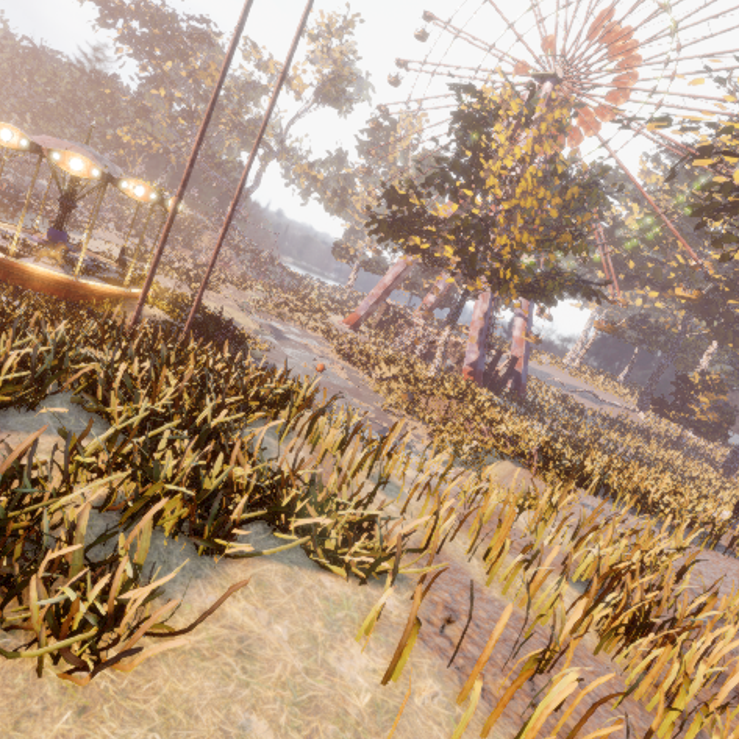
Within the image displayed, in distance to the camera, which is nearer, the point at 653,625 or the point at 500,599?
the point at 500,599

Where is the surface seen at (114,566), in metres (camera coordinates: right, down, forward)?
(-2.70, 2.07, 5.13)

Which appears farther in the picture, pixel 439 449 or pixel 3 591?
pixel 439 449

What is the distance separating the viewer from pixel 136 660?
3886 millimetres

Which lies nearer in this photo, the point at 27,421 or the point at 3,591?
the point at 3,591

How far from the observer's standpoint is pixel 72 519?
15.6ft

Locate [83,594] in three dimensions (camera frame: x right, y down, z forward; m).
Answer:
(-2.45, 1.91, 4.13)

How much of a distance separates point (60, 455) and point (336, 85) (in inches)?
2895

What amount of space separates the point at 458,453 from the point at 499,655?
13.4 m

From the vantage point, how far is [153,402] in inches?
301

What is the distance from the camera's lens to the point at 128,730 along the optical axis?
3731 millimetres

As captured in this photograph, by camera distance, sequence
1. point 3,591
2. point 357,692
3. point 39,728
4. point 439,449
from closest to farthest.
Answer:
point 39,728, point 3,591, point 357,692, point 439,449

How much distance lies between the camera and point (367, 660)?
18.6ft

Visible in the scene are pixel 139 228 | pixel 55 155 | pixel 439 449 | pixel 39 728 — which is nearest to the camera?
pixel 39 728

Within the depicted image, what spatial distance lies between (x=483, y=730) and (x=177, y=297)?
21.8 meters

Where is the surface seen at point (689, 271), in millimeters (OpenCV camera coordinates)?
(33317, -10580, 56074)

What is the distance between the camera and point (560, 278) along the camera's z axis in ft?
95.4

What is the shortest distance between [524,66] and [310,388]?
49.8m

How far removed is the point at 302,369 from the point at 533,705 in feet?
67.6

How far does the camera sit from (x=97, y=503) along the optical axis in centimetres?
590

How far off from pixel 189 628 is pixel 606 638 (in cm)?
655

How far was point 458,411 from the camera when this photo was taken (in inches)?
1091

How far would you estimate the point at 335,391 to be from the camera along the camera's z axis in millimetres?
24389
